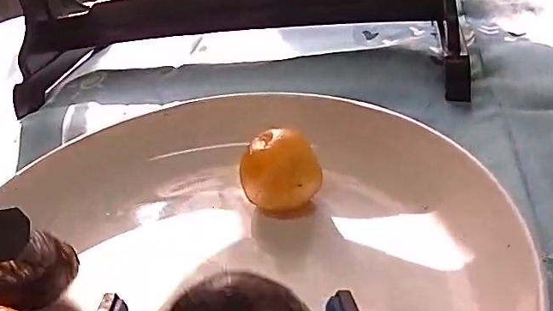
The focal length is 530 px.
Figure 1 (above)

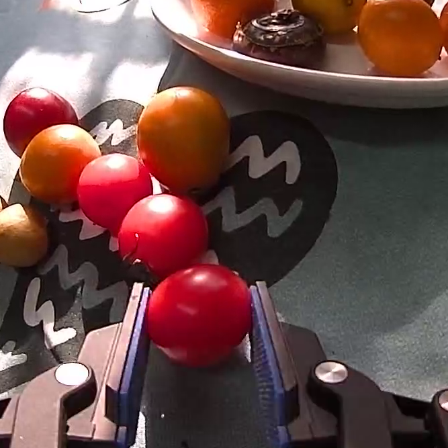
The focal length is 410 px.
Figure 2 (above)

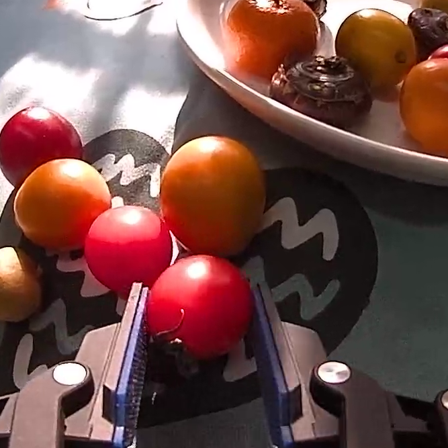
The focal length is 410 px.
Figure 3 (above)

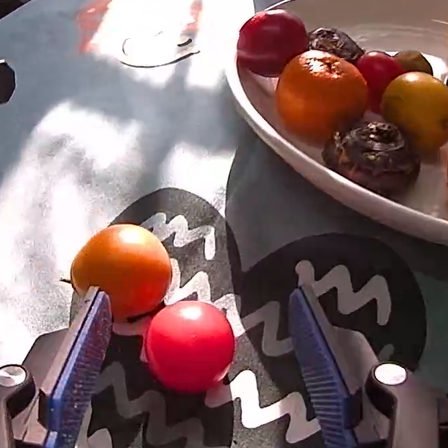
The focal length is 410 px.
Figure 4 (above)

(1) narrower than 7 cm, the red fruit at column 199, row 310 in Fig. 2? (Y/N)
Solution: Y
